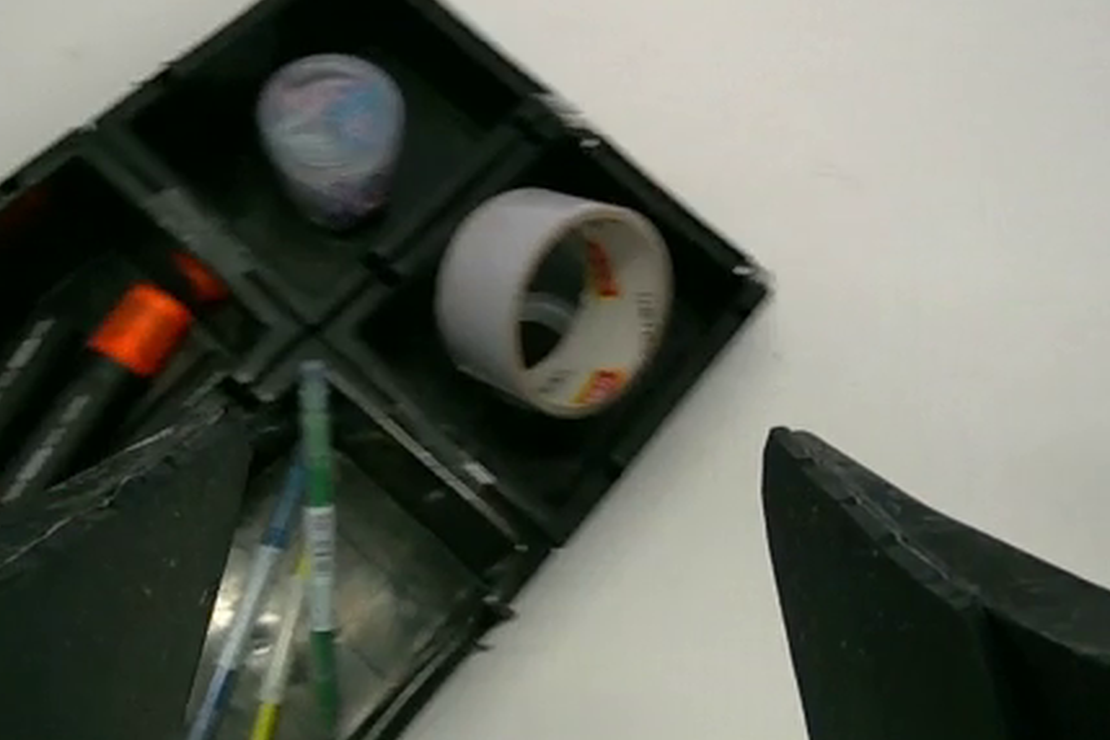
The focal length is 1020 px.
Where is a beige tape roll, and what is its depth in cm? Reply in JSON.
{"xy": [529, 228], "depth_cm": 38.1}
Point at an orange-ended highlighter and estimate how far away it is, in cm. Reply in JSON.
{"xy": [133, 345], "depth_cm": 41.4}
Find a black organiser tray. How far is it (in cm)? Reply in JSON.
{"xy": [467, 487], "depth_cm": 36.3}
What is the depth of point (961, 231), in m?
0.549
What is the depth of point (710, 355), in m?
0.403
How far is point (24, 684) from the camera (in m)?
0.089
